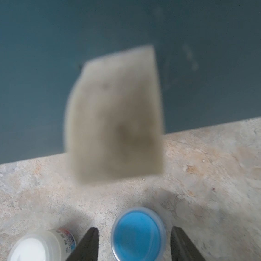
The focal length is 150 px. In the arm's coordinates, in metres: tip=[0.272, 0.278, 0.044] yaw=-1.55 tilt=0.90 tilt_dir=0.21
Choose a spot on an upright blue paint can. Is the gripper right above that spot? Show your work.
Upright blue paint can: at (138, 241)
Where the gripper would land: (136, 231)
Error right in the picture ≈ 0.002 m
Error up in the picture ≈ -0.004 m
Picture right, in the arm's axes = (cos(yaw), sin(yaw)) = (cos(-1.55), sin(-1.55)) = (0.021, -1.000)
Picture up, in the arm's axes = (-sin(yaw), cos(yaw)) = (1.000, 0.021)
Move = error right * picture right + error up * picture up = 0.002 * (0.021, -1.000) + (-0.004) * (1.000, 0.021) = (-0.004, -0.002) m
Goal = tip + move = (0.272, 0.278) + (-0.004, -0.002) = (0.268, 0.276) m
Length of the move = sqrt((-0.004)^2 + (-0.002)^2) = 0.004 m
Lined up (within 0.02 m)? 0.004 < 0.02, so yes
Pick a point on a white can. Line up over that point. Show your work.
White can: at (33, 255)
Where the gripper would land: (136, 231)
Error right in the picture ≈ -0.068 m
Error up in the picture ≈ -0.015 m
Picture right, in the arm's axes = (cos(yaw), sin(yaw)) = (cos(-1.55), sin(-1.55)) = (0.021, -1.000)
Picture up, in the arm's axes = (-sin(yaw), cos(yaw)) = (1.000, 0.021)
Move = error right * picture right + error up * picture up = -0.068 * (0.021, -1.000) + (-0.015) * (1.000, 0.021) = (-0.016, 0.068) m
Goal = tip + move = (0.272, 0.278) + (-0.016, 0.068) = (0.256, 0.346) m
Length of the move = sqrt((-0.016)^2 + 0.068^2) = 0.070 m
Lined up to begin with (within 0.02 m)? 0.070 >= 0.02, so no
